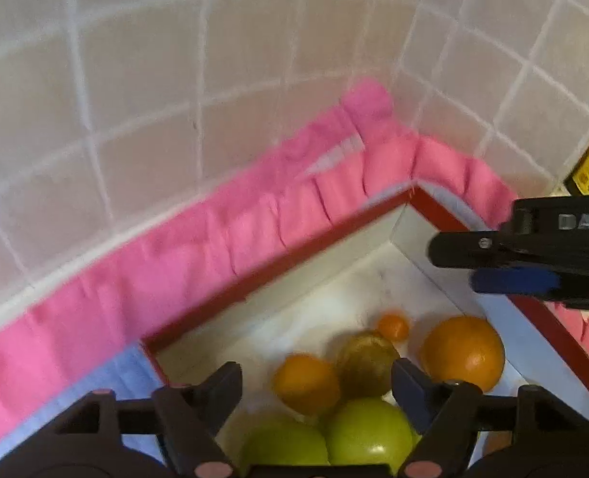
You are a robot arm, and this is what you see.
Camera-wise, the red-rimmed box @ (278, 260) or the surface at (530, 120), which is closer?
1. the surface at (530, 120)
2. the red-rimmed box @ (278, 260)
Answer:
2. the red-rimmed box @ (278, 260)
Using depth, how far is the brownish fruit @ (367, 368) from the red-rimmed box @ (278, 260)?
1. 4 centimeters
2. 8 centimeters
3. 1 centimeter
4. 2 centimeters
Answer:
2. 8 centimeters
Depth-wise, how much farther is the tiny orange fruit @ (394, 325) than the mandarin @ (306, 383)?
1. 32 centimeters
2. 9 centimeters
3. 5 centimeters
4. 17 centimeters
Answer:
3. 5 centimeters
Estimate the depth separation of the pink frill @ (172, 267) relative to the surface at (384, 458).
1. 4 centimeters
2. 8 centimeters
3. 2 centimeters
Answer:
2. 8 centimeters
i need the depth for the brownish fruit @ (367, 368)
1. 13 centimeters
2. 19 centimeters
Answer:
2. 19 centimeters
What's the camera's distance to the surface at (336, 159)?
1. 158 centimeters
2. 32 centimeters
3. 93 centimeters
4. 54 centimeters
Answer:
2. 32 centimeters
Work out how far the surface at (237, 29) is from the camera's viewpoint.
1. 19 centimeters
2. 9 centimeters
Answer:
1. 19 centimeters
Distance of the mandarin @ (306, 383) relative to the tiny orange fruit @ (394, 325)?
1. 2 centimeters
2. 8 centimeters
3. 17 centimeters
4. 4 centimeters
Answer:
2. 8 centimeters
